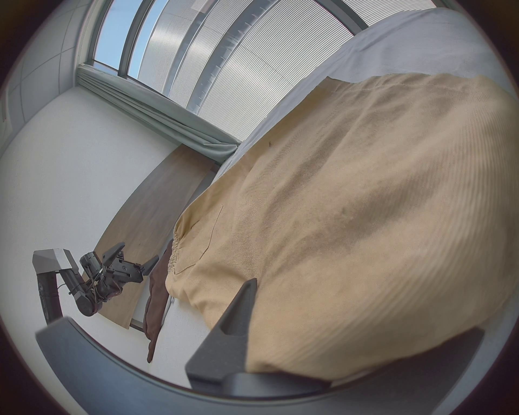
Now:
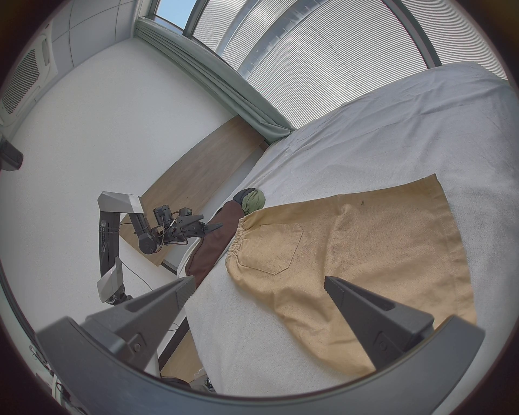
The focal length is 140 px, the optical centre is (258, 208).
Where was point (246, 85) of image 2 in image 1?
[184, 112]
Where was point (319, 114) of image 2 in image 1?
[262, 119]
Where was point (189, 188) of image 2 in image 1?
[140, 233]
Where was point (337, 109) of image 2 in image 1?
[276, 106]
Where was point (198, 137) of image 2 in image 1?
[142, 175]
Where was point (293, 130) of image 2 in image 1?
[240, 144]
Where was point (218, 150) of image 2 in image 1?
[165, 184]
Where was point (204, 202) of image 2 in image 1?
[160, 245]
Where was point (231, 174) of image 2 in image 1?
[185, 206]
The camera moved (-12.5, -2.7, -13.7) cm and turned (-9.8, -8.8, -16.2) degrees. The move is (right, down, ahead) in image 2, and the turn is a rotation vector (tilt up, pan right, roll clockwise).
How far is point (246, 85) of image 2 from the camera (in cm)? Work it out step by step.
Match in image 1: (184, 112)
Lens distortion: too large to triangulate
Depth: about 98.3 cm
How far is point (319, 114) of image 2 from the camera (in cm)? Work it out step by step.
Match in image 1: (262, 119)
Lens distortion: too large to triangulate
Depth: about 100.4 cm
